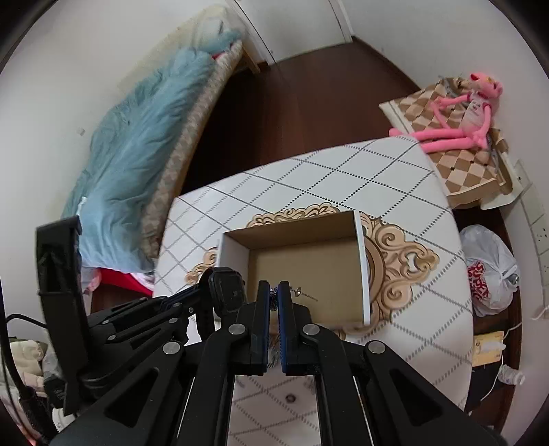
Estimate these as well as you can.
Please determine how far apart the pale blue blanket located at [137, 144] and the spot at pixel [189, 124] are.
Approx. 10.2 inches.
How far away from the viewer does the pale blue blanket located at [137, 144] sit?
Approx. 22.3 inches.
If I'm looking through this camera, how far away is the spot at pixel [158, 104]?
Approx. 27.0 inches.
